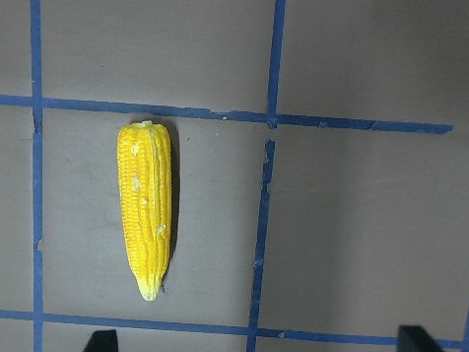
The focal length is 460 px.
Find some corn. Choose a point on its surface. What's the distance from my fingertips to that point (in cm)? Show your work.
Where the fingertips would meet: at (253, 338), depth ≈ 16.0 cm
Corn: at (144, 174), depth ≈ 42.5 cm
Forward = object depth - fingertip depth = 42.5 - 16.0 = 26.5 cm
Right of the fingertips ≈ -8.3 cm
Down from the fingertips ≈ -5.7 cm
Straight-line distance = √(forward² + right² + down²) = √(26.5² + (-8.3)² + (-5.7)²) = 28.3 cm
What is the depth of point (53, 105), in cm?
46.2
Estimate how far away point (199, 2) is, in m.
0.441
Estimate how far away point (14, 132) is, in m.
0.468
